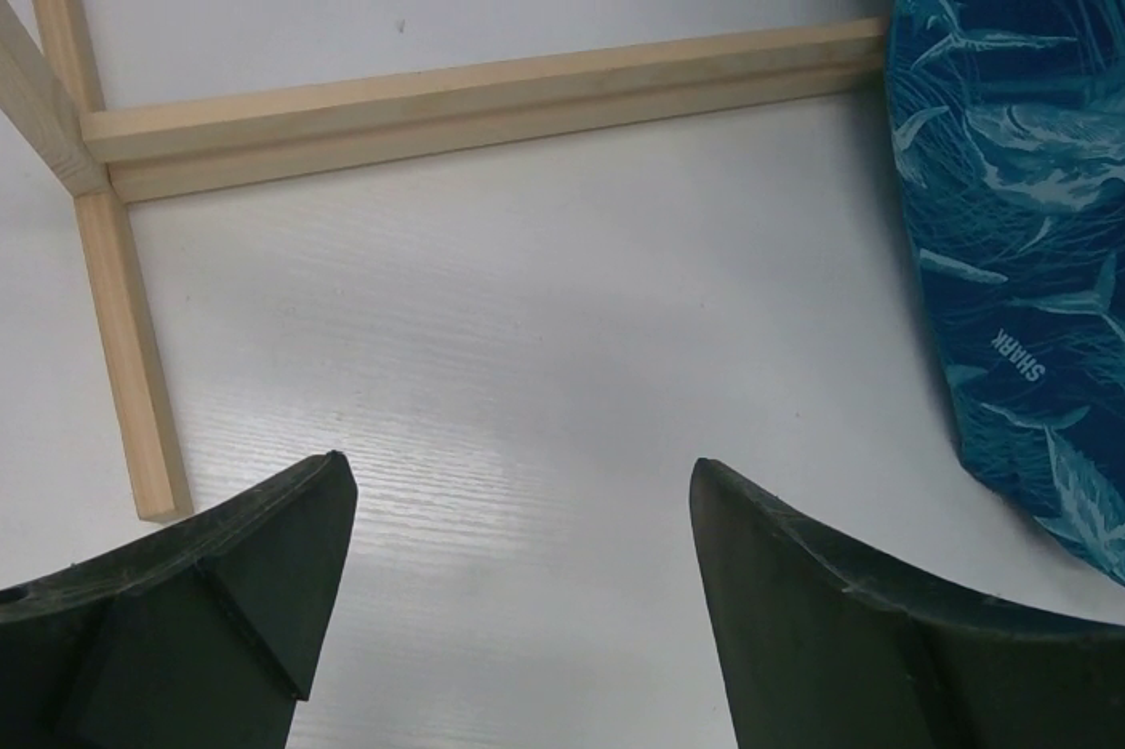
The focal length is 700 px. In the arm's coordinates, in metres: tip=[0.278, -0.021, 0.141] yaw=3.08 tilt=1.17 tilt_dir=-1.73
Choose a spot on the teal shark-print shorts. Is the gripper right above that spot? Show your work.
Teal shark-print shorts: at (1053, 240)
Spot straight below the gripper: (456, 521)
Offset right in the picture ~ 0.228 m
Offset up in the picture ~ 0.108 m
Picture right, in the arm's axes = (cos(yaw), sin(yaw)) = (cos(3.08), sin(3.08)) = (-0.998, 0.062)
Picture up, in the arm's axes = (-sin(yaw), cos(yaw)) = (-0.062, -0.998)
Move = offset right * picture right + offset up * picture up = 0.228 * (-0.998, 0.062) + 0.108 * (-0.062, -0.998) = (-0.234, -0.094) m
Goal = tip + move = (0.278, -0.021) + (-0.234, -0.094) = (0.044, -0.115) m
Distance to move = sqrt((-0.234)**2 + (-0.094)**2) = 0.252 m
Lined up (within 0.02 m)? 0.252 >= 0.02, so no
